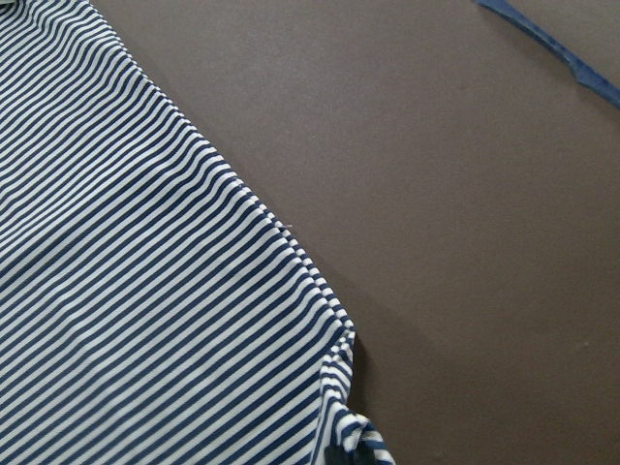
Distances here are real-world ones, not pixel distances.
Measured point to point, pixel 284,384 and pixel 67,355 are 0.116 metres apart.
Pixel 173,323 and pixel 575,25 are 0.246 metres apart.
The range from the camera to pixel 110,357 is 0.223 metres.
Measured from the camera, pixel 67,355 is 0.228 metres away.
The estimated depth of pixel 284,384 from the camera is 0.200 metres.
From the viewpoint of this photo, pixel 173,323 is 0.221 metres away.
